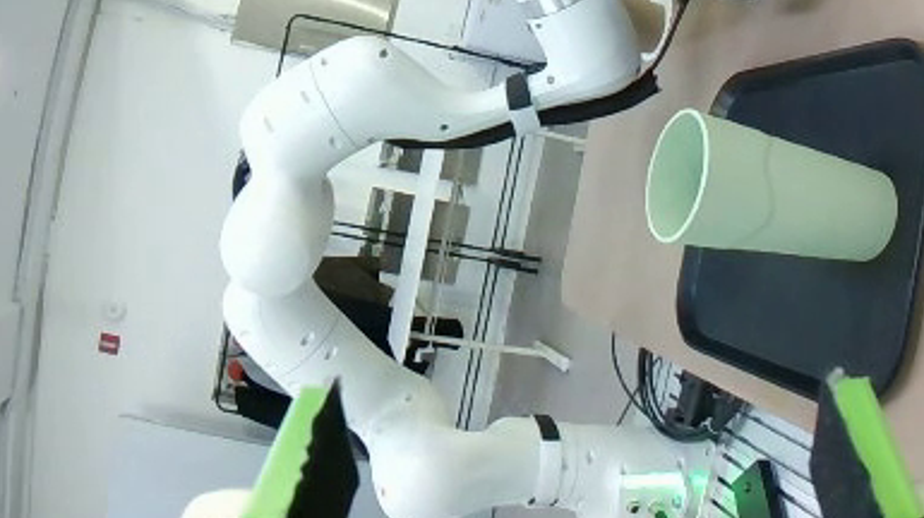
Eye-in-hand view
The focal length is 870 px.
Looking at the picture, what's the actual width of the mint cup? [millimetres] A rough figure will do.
Around 72 millimetres across.
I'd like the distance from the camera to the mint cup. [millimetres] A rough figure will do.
I'd say 510 millimetres.
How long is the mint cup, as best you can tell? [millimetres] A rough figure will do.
I'd put the mint cup at 175 millimetres.
